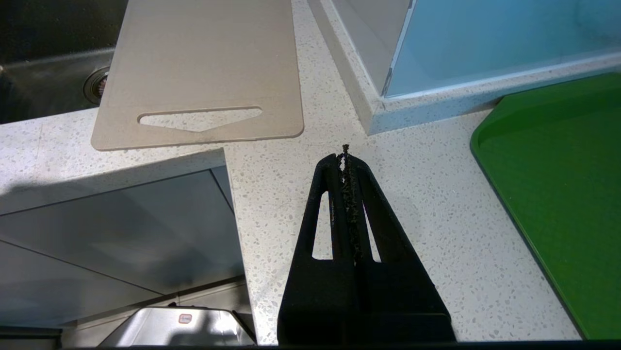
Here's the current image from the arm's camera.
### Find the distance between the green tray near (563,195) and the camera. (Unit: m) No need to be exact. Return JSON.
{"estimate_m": 0.33}

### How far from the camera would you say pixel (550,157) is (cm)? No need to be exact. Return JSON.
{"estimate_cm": 36}

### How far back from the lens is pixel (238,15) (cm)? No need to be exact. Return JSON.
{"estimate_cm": 45}

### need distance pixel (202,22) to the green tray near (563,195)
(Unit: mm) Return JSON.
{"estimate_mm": 505}

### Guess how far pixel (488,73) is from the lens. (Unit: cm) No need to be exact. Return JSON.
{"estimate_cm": 34}

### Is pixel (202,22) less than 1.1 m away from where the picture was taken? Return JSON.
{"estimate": true}

